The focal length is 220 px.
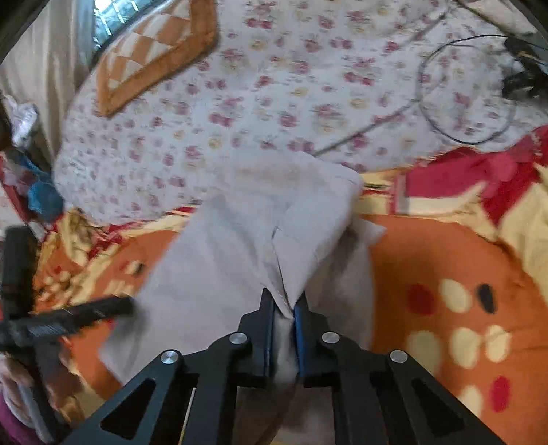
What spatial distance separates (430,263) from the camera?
18.4cm

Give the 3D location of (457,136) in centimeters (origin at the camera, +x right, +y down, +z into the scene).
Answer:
(30.9, -15.3, 26.6)

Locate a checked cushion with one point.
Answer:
[153,52]

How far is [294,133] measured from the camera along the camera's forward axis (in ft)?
1.154

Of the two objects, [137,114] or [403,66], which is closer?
[403,66]

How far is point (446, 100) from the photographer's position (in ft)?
0.838

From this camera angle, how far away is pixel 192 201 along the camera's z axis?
44.0 centimetres

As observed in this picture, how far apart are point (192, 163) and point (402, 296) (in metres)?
0.414

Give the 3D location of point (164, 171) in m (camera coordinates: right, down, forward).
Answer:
(-0.240, -0.114, 0.441)

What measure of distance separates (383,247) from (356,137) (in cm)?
19.5

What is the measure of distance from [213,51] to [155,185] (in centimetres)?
32.0

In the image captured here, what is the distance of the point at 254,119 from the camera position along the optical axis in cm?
36.8

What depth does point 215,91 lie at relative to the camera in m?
0.390

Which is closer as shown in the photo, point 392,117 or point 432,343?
point 432,343

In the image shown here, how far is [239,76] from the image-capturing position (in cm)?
37.0

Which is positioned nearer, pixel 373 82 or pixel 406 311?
pixel 406 311

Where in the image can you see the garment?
[233,263]

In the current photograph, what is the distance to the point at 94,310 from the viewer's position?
12.9cm

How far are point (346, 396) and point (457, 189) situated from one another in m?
0.294
